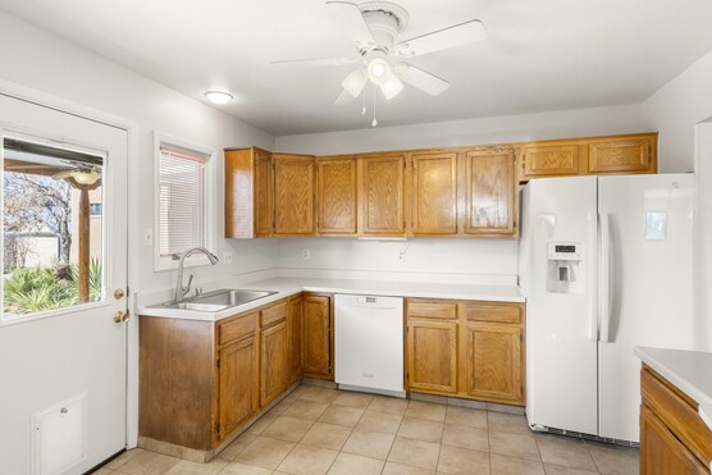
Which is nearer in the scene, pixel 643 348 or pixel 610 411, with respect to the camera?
pixel 643 348

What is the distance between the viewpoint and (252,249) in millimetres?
3866

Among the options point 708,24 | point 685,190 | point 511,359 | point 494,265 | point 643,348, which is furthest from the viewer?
point 494,265

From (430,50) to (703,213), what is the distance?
7.13 ft

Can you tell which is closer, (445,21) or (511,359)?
(445,21)

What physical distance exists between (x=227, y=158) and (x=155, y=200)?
0.92 metres

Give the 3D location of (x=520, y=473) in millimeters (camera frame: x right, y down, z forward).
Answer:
(964, 1382, 2302)

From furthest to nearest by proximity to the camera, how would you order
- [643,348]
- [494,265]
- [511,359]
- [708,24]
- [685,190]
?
[494,265]
[511,359]
[685,190]
[708,24]
[643,348]

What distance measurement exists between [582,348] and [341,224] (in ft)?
7.14

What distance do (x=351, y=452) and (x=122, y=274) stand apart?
73.1 inches

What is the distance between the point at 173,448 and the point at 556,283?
2752 mm

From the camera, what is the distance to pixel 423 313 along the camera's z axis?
323cm

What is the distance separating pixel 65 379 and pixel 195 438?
815mm

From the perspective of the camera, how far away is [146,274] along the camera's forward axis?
8.53 feet

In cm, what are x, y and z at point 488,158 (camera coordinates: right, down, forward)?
(112, -68, 330)

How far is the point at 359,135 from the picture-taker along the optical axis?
160 inches

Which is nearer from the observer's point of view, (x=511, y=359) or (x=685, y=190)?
(x=685, y=190)

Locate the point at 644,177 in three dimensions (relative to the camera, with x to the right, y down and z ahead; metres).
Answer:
(1.86, -0.39, 2.52)

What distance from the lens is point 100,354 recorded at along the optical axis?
2291mm

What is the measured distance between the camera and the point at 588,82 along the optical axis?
2.80 metres

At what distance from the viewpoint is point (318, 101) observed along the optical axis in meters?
3.16

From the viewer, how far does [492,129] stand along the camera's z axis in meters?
3.65

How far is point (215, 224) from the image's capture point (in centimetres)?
331
